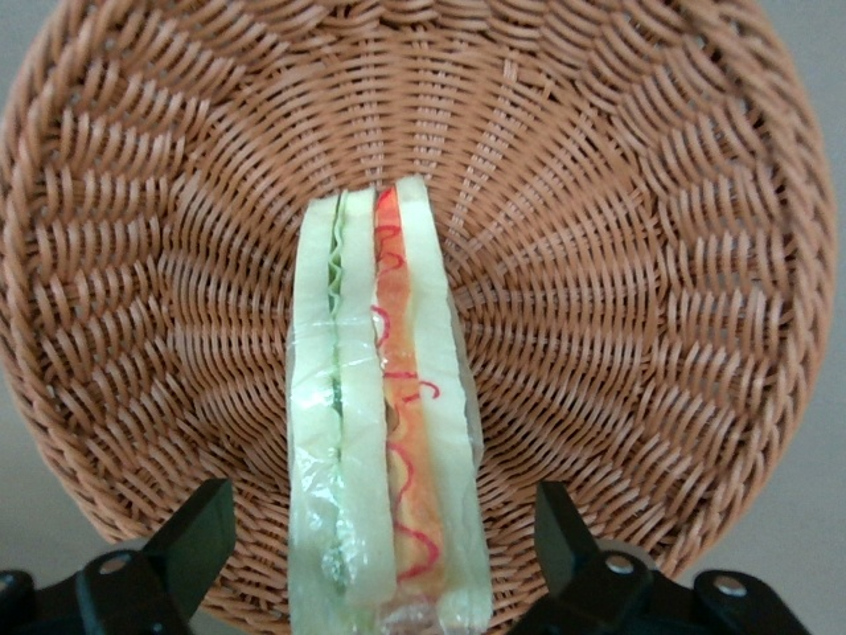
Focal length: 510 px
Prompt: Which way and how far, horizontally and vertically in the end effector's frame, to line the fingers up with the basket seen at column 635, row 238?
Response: 9.8 centimetres to the right, 7.9 centimetres up

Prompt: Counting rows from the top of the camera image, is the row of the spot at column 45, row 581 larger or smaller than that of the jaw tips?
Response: larger

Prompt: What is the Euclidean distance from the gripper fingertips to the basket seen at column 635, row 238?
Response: 13.9 centimetres

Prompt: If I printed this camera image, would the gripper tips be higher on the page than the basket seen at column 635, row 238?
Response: no

